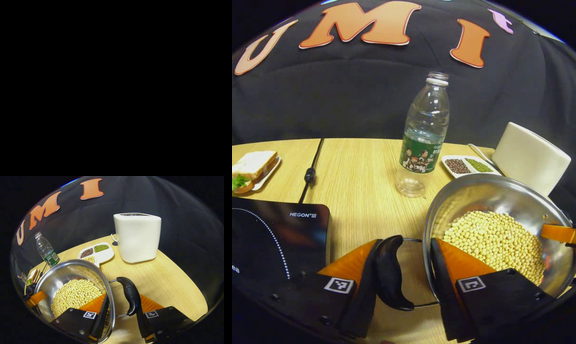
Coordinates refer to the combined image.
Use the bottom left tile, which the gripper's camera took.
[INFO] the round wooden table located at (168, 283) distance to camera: 147 millimeters
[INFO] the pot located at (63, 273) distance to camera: 199 millimeters
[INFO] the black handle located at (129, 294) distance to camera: 96 millimeters
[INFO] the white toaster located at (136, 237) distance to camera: 170 millimeters
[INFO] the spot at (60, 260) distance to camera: 271 millimeters
